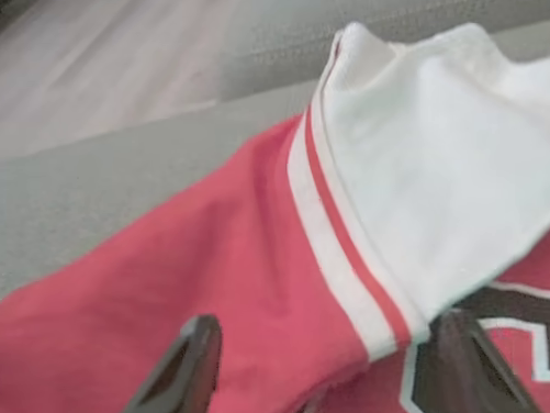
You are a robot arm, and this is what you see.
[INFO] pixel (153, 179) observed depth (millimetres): 267
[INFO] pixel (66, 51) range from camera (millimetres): 1953
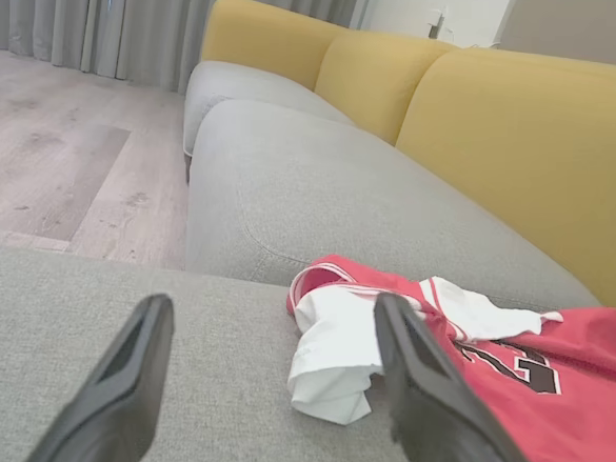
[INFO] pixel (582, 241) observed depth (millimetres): 882
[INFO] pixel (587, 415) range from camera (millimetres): 335
